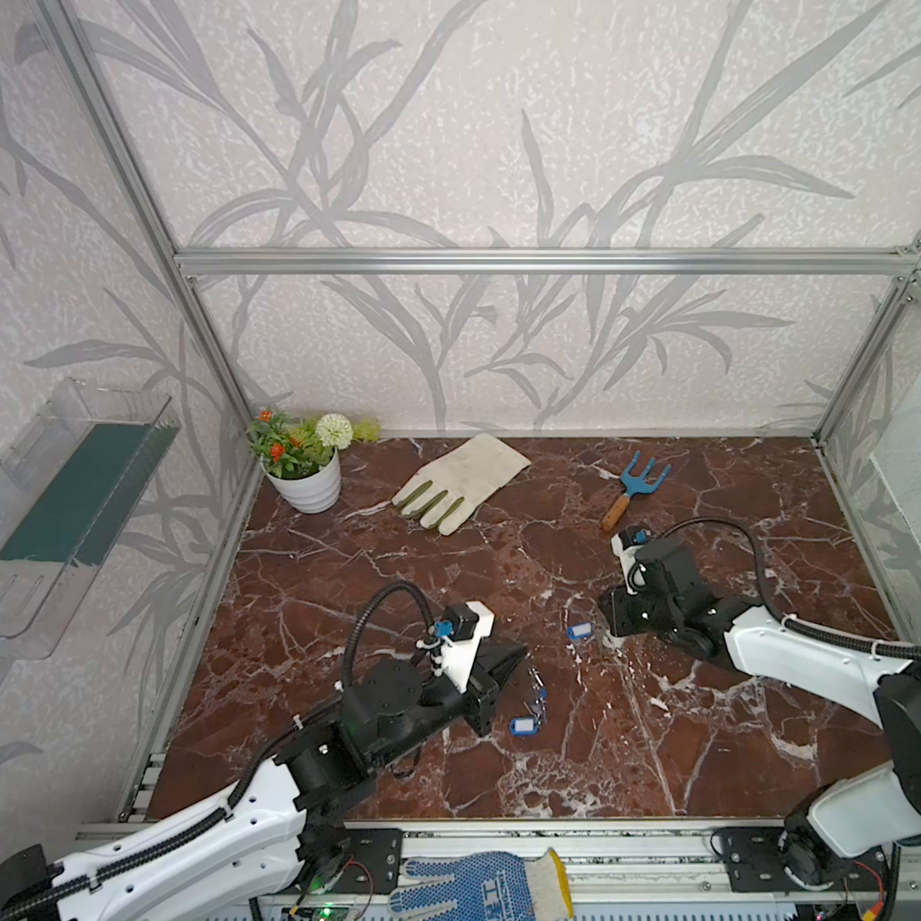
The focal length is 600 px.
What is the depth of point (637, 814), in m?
0.790
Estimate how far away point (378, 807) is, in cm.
79.6
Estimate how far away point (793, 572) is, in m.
1.037
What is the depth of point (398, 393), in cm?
120.5
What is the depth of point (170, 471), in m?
0.999
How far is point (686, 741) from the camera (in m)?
0.850
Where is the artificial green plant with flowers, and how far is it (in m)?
(291, 449), 1.008 m
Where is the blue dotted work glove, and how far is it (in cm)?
(507, 892), 72.5 cm
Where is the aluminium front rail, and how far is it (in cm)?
(635, 889), 74.1 cm
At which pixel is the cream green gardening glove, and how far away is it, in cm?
(445, 495), 111.6 cm
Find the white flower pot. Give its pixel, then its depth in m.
(316, 492), 1.058 m
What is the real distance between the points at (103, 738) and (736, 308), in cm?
119.8
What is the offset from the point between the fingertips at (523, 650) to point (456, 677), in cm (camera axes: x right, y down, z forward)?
-7.5, 1.0, -7.0
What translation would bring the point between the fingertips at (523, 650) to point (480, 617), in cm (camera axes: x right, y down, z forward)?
-4.7, -6.0, -9.6
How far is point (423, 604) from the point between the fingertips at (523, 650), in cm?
17.1
